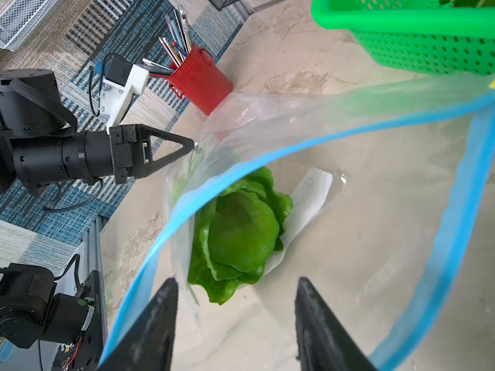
Which half of the frame is the better place to drop a tool that must not touch the part of the bag at pixel (390, 229), left or right?
Left.
From the camera's view, which way would the red pencil cup at pixel (201, 83) have to be slid to move it away from the gripper, left or right?
Left.
